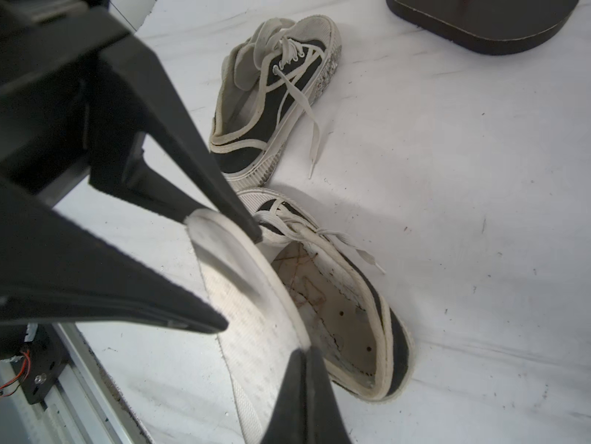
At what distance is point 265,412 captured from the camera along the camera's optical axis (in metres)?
0.122

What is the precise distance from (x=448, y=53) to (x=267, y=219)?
296 millimetres

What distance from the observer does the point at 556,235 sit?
21.3 cm

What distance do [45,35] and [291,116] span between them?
0.826 ft

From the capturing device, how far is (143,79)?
0.308 ft

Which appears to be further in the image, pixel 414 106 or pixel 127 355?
pixel 127 355

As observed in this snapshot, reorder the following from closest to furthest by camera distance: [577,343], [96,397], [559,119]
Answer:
1. [577,343]
2. [559,119]
3. [96,397]

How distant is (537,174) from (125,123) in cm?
32.9

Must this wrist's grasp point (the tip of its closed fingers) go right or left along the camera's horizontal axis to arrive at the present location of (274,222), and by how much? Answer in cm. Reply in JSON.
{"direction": "left", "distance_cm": 2.1}

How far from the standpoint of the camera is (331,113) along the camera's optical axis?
0.326m

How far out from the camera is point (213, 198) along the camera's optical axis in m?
0.107

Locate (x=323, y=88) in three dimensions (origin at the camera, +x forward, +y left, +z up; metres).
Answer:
(0.331, -0.037, 0.166)

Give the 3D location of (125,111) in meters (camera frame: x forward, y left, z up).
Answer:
(0.097, 0.064, 0.039)

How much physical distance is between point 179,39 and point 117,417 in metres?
0.570

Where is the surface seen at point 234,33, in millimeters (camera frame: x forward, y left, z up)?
(438, 105, 308)

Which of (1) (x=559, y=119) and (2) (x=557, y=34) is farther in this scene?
(2) (x=557, y=34)

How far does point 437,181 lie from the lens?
0.258 m

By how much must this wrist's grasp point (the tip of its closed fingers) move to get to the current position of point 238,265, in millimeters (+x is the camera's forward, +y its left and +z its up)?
(14, 29, 33)

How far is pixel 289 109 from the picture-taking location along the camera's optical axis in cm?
30.2

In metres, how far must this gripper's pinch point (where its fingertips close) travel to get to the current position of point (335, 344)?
0.141

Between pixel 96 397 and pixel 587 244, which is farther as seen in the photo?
pixel 96 397

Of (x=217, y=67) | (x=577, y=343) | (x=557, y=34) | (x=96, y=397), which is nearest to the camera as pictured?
(x=577, y=343)

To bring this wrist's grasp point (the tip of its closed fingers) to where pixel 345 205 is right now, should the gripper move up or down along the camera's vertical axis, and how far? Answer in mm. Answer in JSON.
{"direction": "up", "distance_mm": 68}

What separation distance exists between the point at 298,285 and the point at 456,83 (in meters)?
0.282

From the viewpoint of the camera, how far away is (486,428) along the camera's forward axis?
0.193 m

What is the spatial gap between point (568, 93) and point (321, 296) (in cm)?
31.8

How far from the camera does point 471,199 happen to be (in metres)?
0.243
